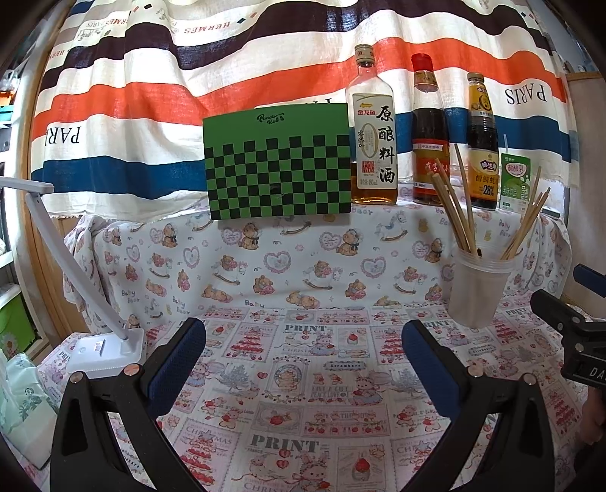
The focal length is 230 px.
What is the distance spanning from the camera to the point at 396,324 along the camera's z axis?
0.283 m

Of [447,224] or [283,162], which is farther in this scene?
[447,224]

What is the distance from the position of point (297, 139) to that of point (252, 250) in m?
0.156

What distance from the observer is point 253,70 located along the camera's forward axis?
26.1 cm

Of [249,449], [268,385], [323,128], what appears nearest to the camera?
[249,449]

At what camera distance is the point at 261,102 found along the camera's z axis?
31.9 centimetres

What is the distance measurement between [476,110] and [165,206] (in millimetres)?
535

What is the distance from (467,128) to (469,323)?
309mm

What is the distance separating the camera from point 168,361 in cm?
7.1

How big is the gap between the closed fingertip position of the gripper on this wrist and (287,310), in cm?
21.2

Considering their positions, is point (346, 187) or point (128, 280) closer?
point (346, 187)

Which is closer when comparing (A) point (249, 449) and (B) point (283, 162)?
(A) point (249, 449)

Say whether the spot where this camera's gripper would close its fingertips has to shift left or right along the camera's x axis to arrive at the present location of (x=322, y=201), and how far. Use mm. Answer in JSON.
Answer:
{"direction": "right", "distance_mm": 24}

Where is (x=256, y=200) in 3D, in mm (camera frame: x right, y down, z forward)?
(-53, -61, 265)

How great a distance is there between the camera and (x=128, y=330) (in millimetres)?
227

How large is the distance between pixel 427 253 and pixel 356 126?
20.4 centimetres

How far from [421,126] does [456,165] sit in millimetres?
100

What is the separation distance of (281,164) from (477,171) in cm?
30.9

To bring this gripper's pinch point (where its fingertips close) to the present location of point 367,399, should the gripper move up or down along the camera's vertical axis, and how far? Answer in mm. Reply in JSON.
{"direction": "down", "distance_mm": 99}

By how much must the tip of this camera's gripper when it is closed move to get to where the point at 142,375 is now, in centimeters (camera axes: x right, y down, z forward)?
(-5.7, 0.9, -7.0)

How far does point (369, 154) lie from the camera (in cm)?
28.7

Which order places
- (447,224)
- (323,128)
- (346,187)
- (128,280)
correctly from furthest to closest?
(128,280) > (447,224) > (346,187) > (323,128)

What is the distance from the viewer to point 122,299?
327 mm

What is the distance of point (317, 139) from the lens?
0.774 feet

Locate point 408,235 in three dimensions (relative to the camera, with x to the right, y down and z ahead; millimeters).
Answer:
(147, -23, 294)

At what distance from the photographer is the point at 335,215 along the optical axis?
288mm

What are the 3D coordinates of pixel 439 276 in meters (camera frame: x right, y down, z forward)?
(0.211, 0.036, 0.311)
